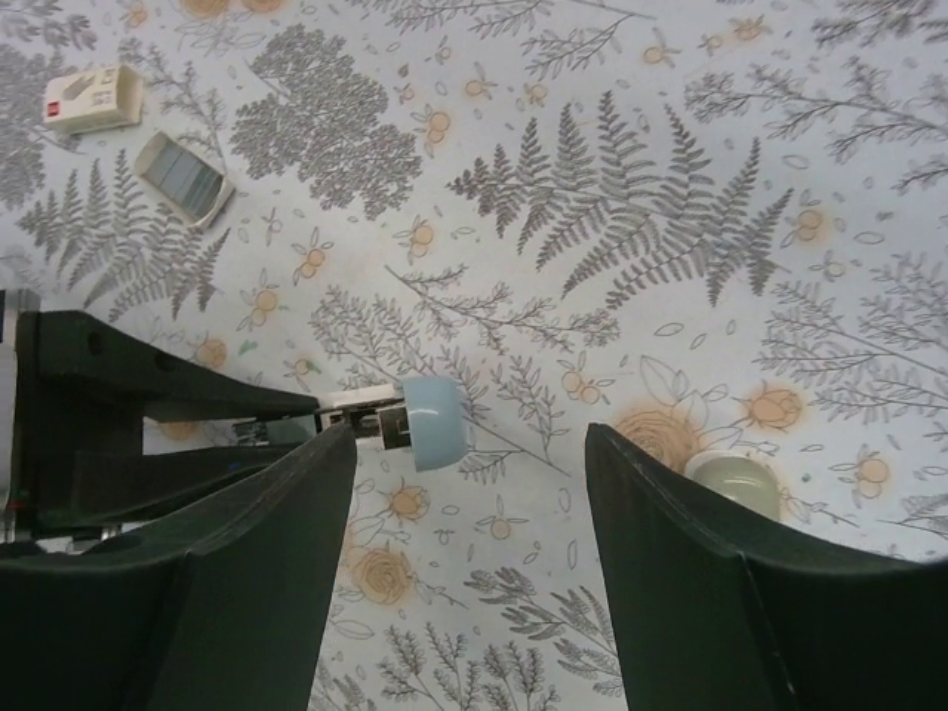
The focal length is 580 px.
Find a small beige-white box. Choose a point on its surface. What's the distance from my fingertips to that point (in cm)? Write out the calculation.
Where the fingertips would meet: pixel (469, 437), depth: about 14.9 cm
Small beige-white box: pixel (94, 99), depth: about 33.2 cm
Forward = object depth - fingertip depth = 33.2 - 14.9 = 18.3 cm
Right of the fingertips: about -21.9 cm
Down from the fingertips: about -17.1 cm
Total distance = sqrt(forward^2 + right^2 + down^2) = sqrt(18.3^2 + (-21.9)^2 + (-17.1)^2) = 33.3 cm
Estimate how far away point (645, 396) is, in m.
0.262
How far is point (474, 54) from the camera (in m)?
0.297
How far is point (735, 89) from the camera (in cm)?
26.3
